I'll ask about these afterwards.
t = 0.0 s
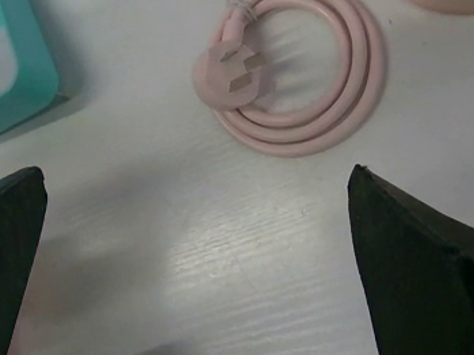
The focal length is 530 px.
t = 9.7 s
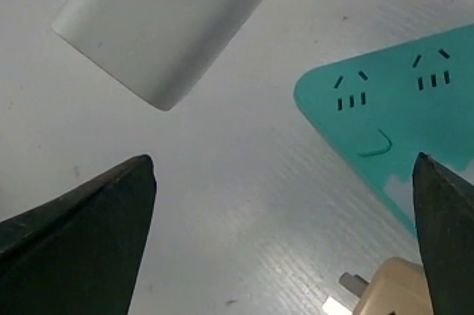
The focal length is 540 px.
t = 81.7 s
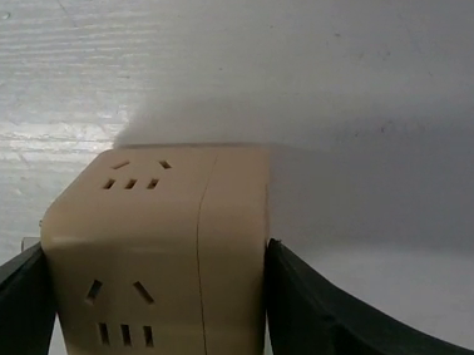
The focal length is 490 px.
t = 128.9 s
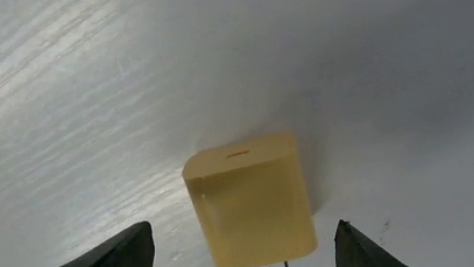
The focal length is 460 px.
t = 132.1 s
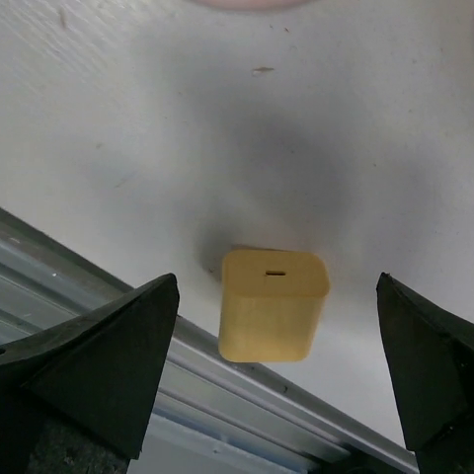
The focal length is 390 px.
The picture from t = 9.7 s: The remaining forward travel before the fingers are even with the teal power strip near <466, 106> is 7.1 centimetres.
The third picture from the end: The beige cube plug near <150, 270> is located 2.6 centimetres from the end effector's fingertips.
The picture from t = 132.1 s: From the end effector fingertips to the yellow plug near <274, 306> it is 0.9 centimetres.
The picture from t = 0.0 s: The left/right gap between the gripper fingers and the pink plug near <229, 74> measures 1.3 centimetres to the right.
